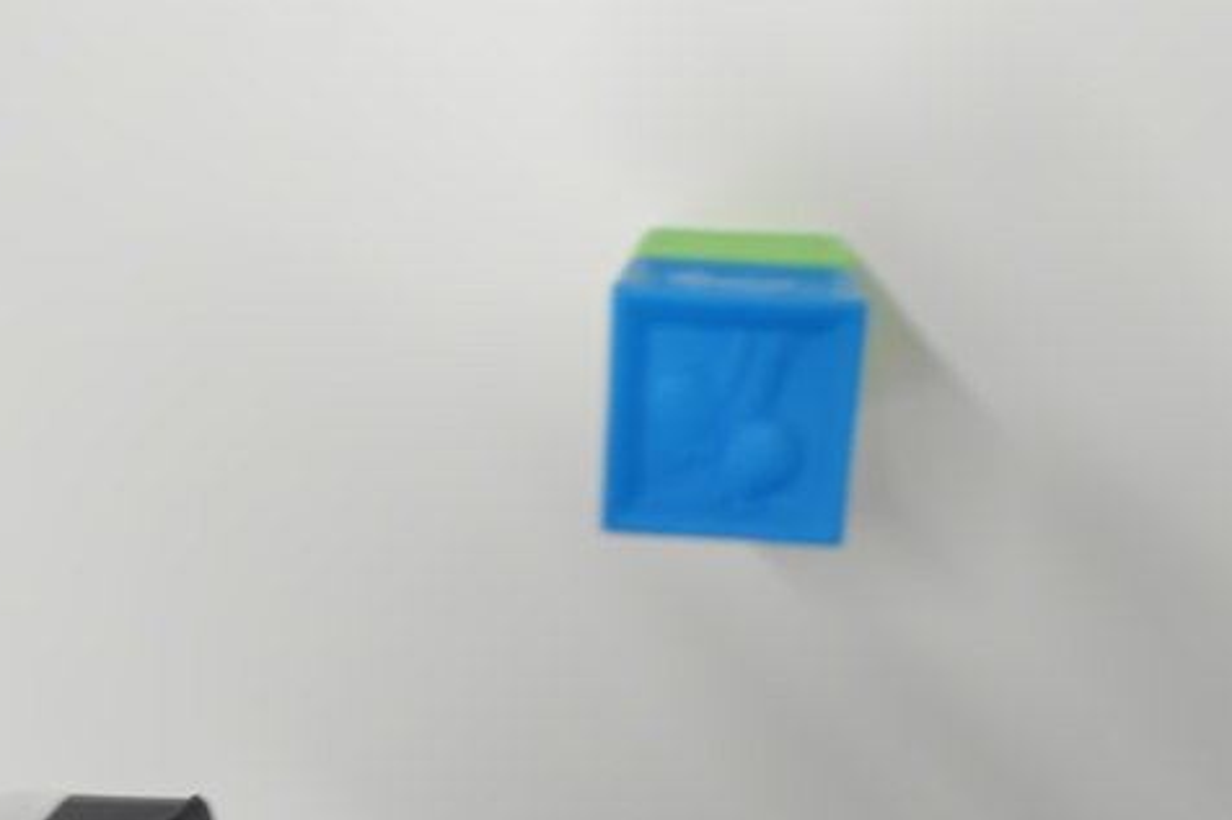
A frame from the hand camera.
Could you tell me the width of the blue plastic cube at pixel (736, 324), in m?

0.052

